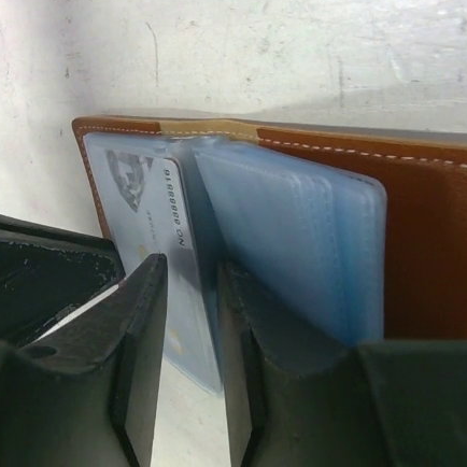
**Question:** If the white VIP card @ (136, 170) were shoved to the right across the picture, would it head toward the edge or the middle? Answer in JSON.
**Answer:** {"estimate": "the middle"}

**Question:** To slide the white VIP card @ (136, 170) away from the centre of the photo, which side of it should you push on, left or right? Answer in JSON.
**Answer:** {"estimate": "right"}

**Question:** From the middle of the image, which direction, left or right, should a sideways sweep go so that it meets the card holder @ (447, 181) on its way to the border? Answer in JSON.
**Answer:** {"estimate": "right"}

